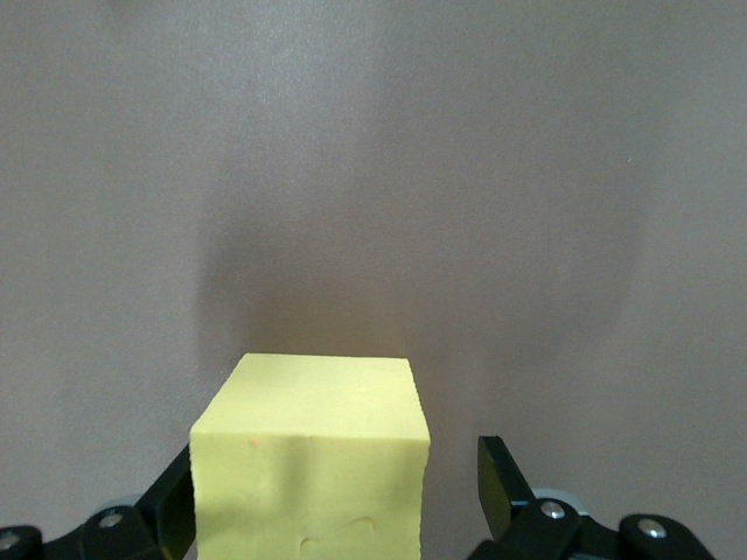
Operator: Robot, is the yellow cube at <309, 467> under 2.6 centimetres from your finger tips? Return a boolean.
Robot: False
